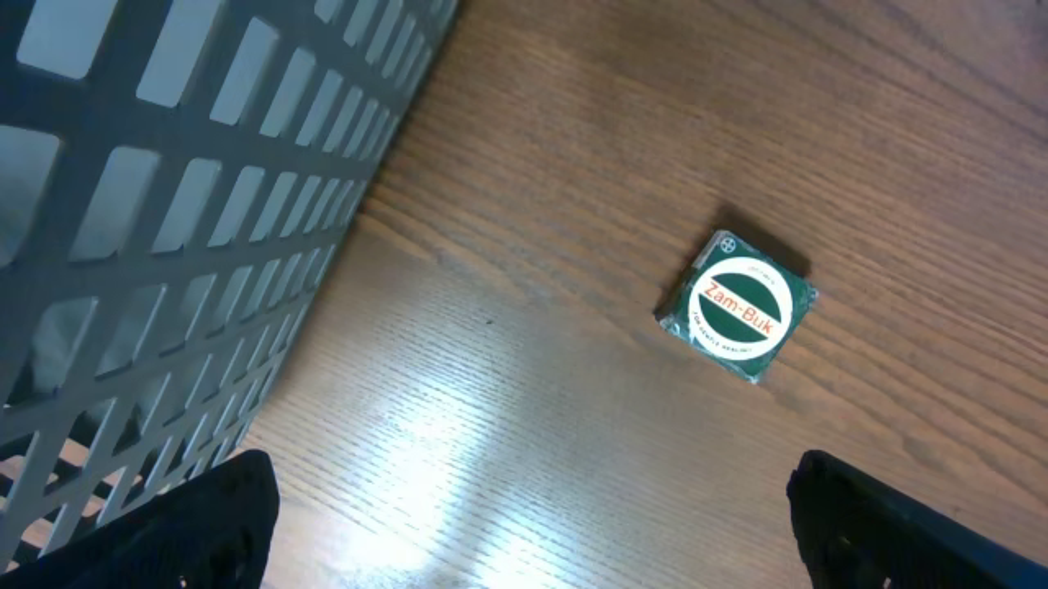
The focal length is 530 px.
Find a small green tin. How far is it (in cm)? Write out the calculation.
Position in the image: (740, 301)
Opposite edges: (686, 274), (787, 338)
Size in the image = √((787 − 686)² + (338 − 274)²) = 120 px
Actual size ≈ 6.5 cm
Depth = focal length × actual size ÷ size in the image = 530 × 6.5 ÷ 120 = 28.7 cm
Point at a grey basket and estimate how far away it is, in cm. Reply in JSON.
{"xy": [202, 113], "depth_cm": 12.4}
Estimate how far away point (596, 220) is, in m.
0.314
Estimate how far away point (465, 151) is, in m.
0.316
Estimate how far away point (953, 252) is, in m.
0.302
